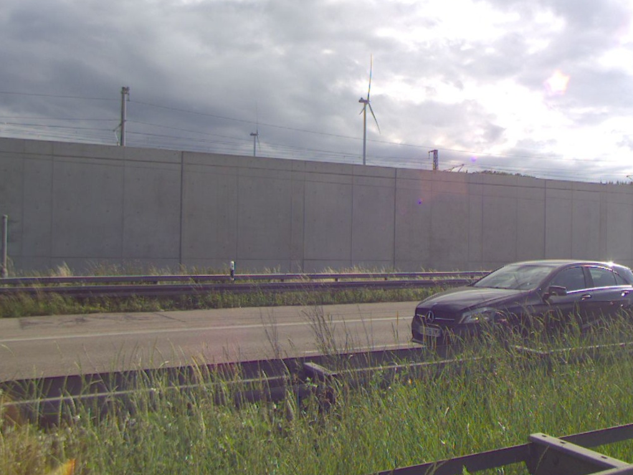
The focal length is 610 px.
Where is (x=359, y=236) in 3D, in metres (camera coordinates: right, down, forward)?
(2.00, -0.04, 28.11)

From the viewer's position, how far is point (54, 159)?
372 inches

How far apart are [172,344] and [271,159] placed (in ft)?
55.6

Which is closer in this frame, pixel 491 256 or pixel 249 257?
pixel 249 257

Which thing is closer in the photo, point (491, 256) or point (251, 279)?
point (251, 279)

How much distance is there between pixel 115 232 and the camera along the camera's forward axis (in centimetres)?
2344

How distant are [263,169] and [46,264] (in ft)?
56.0

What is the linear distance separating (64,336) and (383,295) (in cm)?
1206

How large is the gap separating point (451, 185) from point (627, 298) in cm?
2535

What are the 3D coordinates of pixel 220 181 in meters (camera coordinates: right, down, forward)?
(-3.85, -2.20, 25.26)

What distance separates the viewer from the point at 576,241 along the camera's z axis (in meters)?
34.6

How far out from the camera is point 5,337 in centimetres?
1086

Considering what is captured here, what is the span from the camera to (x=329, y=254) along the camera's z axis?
27384 mm

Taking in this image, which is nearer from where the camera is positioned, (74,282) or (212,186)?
(74,282)

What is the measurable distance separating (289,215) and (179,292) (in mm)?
8930

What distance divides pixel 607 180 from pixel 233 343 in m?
32.5

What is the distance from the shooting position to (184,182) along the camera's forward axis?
24542 mm

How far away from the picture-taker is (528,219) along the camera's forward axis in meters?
32.9

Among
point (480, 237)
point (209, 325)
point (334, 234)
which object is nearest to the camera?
point (209, 325)

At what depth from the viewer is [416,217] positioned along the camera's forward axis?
2958 centimetres

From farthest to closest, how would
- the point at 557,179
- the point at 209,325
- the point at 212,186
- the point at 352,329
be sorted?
the point at 557,179, the point at 212,186, the point at 209,325, the point at 352,329

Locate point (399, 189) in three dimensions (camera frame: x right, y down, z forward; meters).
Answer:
(3.96, -2.19, 29.09)

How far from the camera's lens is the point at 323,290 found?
67.2 feet
